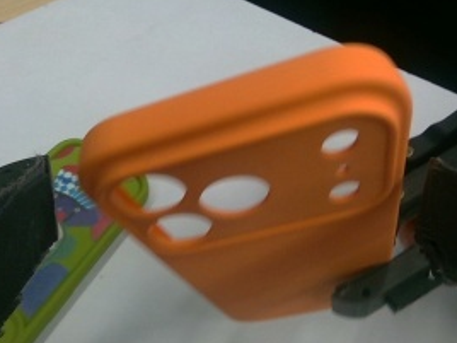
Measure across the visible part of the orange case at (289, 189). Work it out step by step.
True size ≈ 6.6 cm
Endpoints: (139, 238), (405, 152)
Size in the image = √((405 − 139)² + (238 − 152)²) = 280 px
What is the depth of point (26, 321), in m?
0.19
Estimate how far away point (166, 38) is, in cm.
39.6
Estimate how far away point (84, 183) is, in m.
0.08
